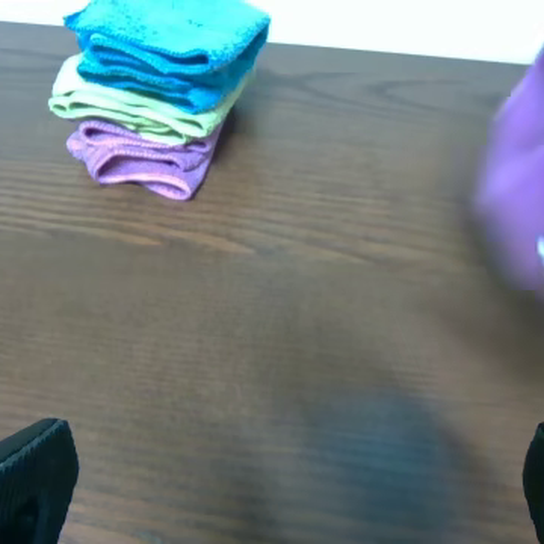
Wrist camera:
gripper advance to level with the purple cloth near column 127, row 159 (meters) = 0.280
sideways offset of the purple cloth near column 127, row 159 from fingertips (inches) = left: 4.8
